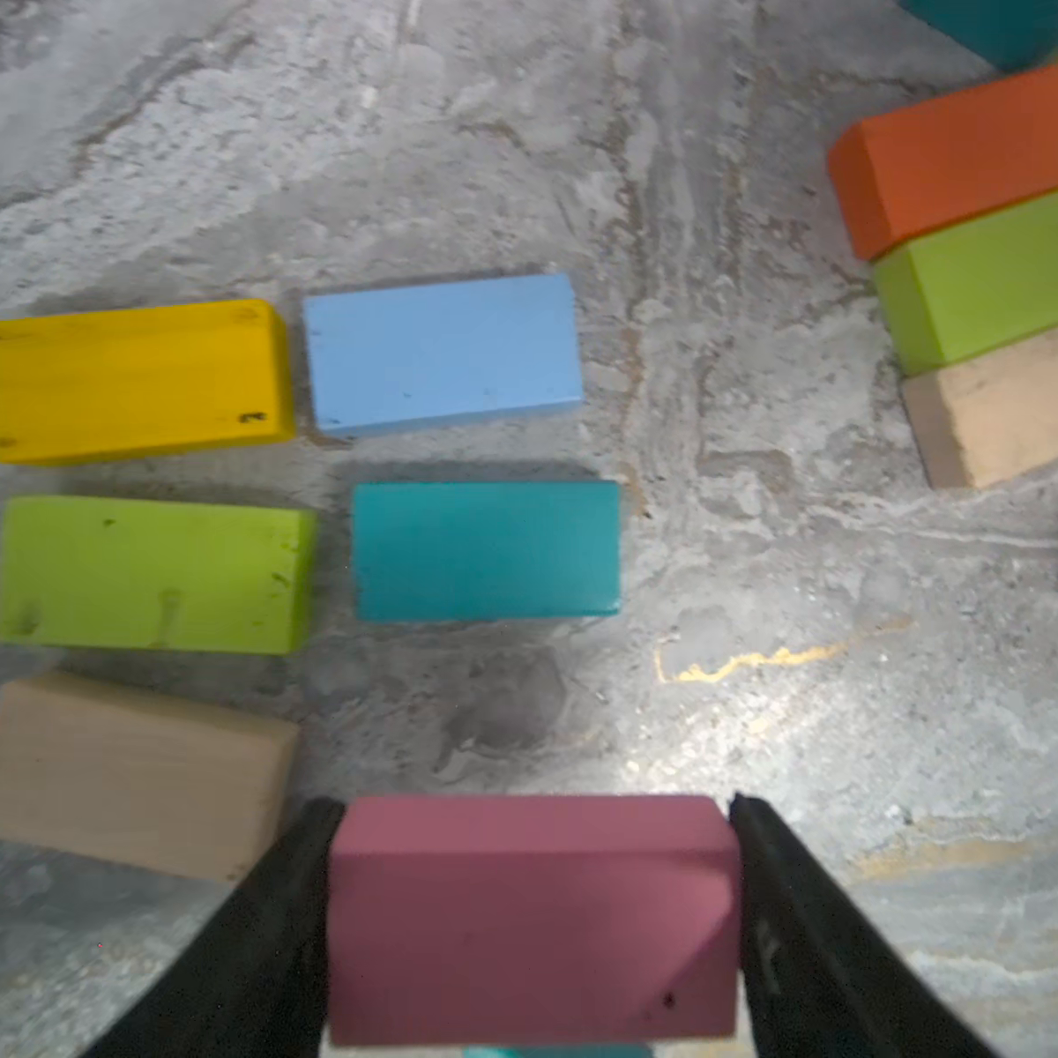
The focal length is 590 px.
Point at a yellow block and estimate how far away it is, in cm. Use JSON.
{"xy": [134, 382], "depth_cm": 12.7}
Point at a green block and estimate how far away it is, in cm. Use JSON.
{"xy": [152, 574], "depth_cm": 12.6}
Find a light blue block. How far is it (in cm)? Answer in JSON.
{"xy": [442, 353], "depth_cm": 13.2}
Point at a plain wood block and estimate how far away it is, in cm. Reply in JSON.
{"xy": [128, 773], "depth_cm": 12.5}
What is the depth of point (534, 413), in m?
0.141
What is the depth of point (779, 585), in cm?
15.2
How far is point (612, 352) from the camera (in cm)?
15.1
